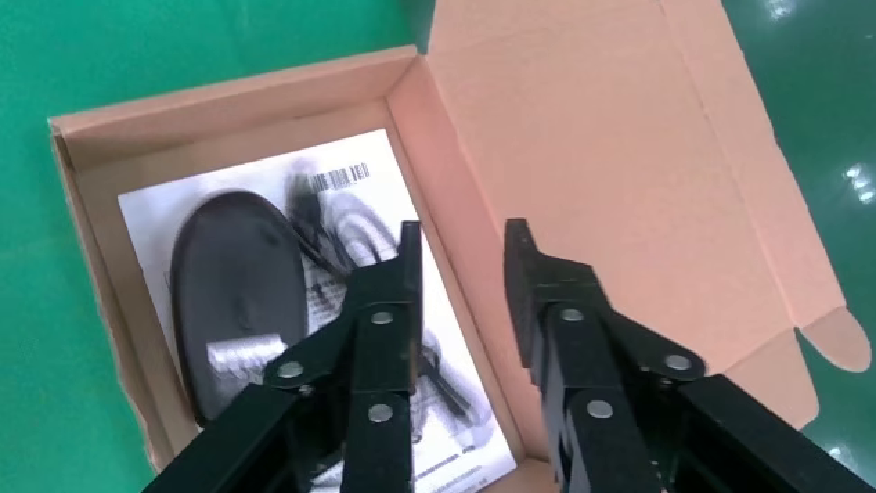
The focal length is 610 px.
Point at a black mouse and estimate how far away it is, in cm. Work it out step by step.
Position in the image: (237, 267)
Opposite edges: (174, 313), (306, 300)
Span in pixels = √((306 − 174)² + (313 − 300)²) = 133 px
Actual span ≈ 6.2 cm
Distance from the camera = focal length × actual span / span in pixels = 610 × 6.2 / 133 = 28.4 cm
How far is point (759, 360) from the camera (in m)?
0.36
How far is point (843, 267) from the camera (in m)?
0.40
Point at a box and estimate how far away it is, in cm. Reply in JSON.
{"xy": [575, 119], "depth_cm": 33.5}
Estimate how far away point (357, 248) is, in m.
0.33
